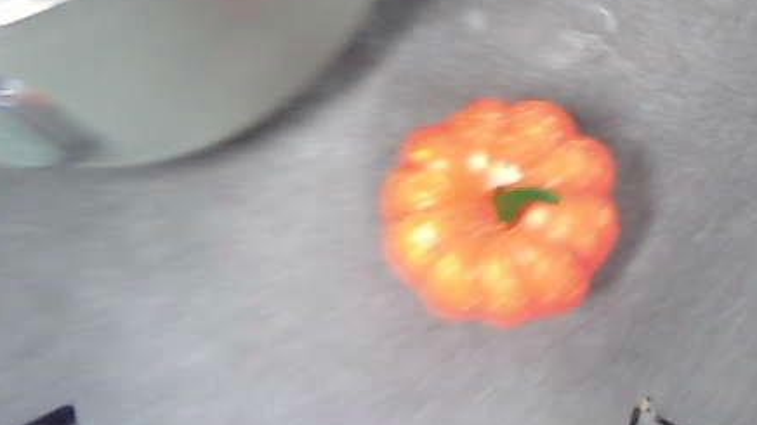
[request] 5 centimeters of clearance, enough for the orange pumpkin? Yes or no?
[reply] no
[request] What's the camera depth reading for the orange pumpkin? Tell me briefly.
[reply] 25.9 centimeters from the camera.
